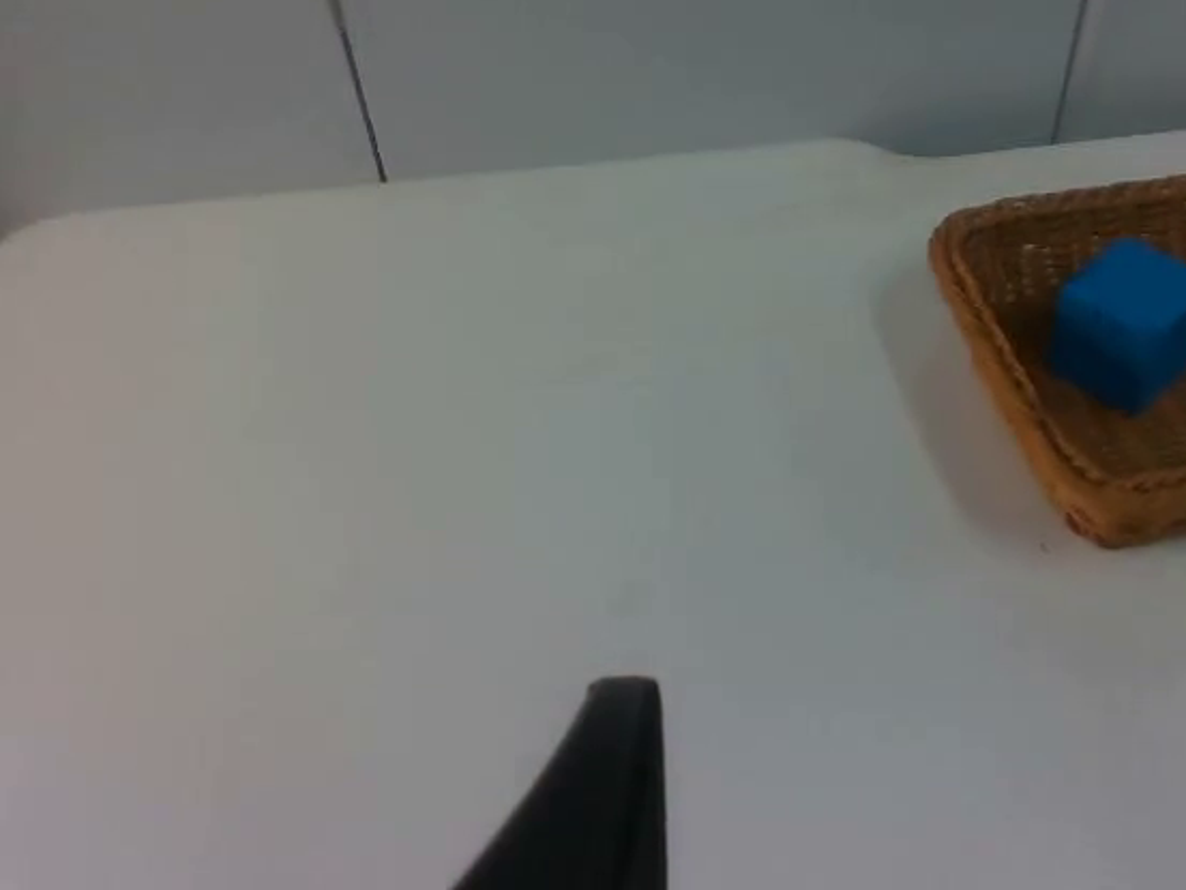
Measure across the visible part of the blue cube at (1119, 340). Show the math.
Real span ≈ 7.2 cm
Edge pixels: (1091, 396), (1166, 251)
Apparent span = √((1166 − 1091)² + (396 − 251)²) = 163 px
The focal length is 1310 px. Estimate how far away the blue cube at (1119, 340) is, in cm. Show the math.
Distance = focal length × real span / apparent span = 1310 × 7.2 / 163 = 57.9 cm
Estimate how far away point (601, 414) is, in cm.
62.1
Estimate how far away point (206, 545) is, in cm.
57.1
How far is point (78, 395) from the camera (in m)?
0.633
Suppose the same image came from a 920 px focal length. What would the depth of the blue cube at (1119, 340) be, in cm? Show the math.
Distance = focal length × real span / apparent span = 920 × 7.2 / 163 = 40.6 cm
